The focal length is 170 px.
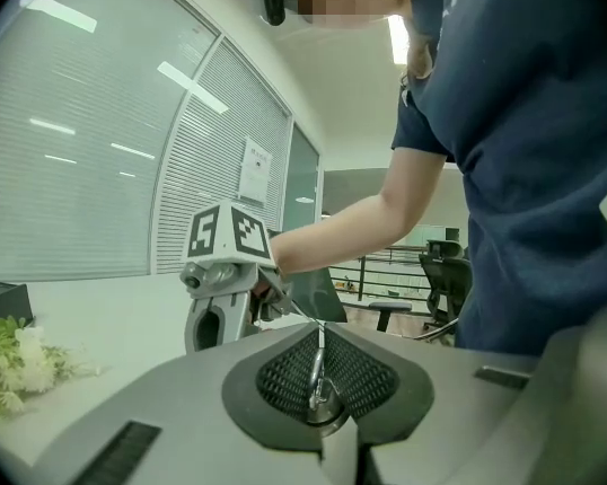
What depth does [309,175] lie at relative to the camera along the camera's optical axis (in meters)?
2.169

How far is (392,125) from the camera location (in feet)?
7.174

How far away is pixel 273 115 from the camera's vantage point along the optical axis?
1387 mm

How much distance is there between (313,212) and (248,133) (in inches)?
53.44

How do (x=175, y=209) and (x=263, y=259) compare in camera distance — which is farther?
(x=175, y=209)

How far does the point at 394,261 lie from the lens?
3.585 meters

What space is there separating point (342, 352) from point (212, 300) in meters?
0.141

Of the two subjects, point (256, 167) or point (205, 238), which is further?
point (256, 167)

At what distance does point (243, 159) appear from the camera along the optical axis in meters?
1.147

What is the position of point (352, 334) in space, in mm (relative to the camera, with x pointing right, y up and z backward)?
(27, -53, -88)

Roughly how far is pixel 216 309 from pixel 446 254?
128.4 centimetres

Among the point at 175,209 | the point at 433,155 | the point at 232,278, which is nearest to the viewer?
the point at 232,278

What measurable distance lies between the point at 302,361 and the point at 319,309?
33.74 inches

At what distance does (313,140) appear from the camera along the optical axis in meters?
2.093

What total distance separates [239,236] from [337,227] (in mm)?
150

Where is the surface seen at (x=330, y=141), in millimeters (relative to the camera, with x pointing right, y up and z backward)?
(404, 1635, -2474)

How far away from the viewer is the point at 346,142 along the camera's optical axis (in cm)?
240.9

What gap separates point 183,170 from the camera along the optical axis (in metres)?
0.794

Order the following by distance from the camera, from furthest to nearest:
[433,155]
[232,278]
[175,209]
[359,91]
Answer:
[359,91] → [175,209] → [433,155] → [232,278]

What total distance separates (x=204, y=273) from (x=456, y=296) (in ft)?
4.729

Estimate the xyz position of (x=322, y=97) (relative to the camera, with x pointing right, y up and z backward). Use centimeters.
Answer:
(24.9, 231.0, -219.8)

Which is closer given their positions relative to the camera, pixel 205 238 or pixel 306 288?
pixel 205 238

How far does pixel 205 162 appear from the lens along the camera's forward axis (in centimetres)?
91.1
